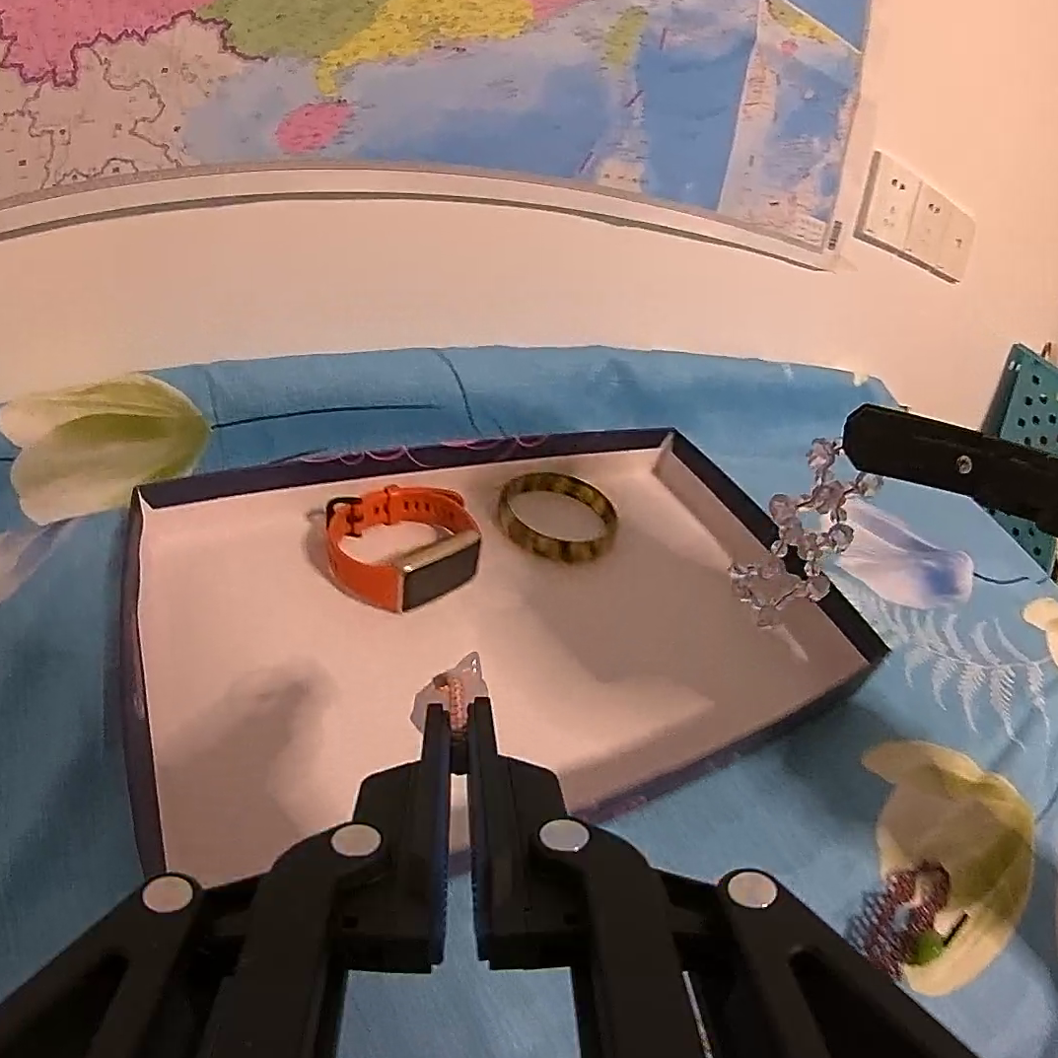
For a two-finger grasp, how wide is the orange watch, in cm?
Answer:
6.3 centimeters.
Give me the range from the camera to the box. Measure in cm.
Answer:
24.1 centimeters.
